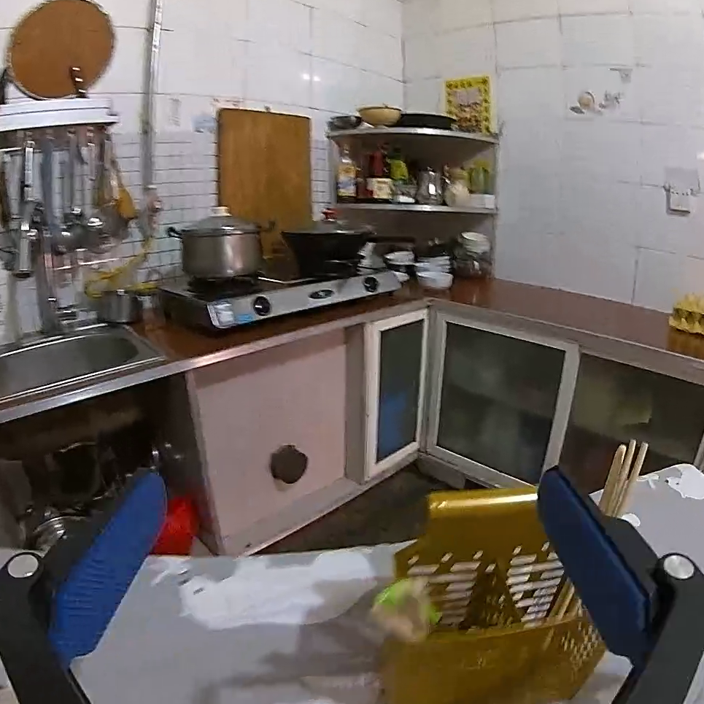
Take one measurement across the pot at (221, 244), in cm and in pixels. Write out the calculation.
Actual span ≈ 25.6 cm
Edge pixels: (182, 264), (265, 228)
Span in the image = √((265 − 182)² + (264 − 228)²) = 90 px
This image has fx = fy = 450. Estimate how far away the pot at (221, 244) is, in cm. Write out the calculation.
Distance from the camera = focal length × actual span ÷ span in the image = 450 × 25.6 ÷ 90 = 128.0 cm
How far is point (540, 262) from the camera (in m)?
1.809
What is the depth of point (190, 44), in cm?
126.7
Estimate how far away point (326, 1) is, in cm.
159.6
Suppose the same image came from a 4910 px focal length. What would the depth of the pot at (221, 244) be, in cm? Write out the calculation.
Distance from the camera = focal length × actual span ÷ span in the image = 4910 × 25.6 ÷ 90 = 1396.6 cm
